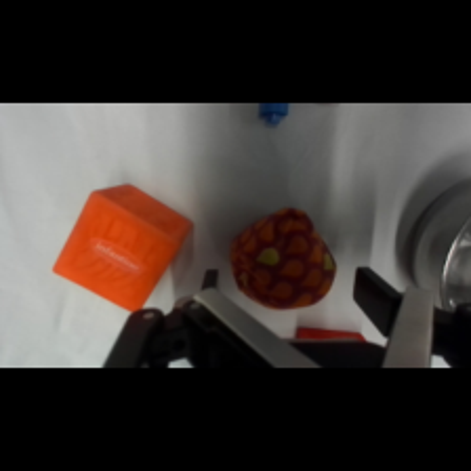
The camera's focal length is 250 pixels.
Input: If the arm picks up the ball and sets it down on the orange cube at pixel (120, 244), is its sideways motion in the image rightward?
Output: No
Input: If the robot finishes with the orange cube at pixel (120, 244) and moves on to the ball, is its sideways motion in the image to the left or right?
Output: Right
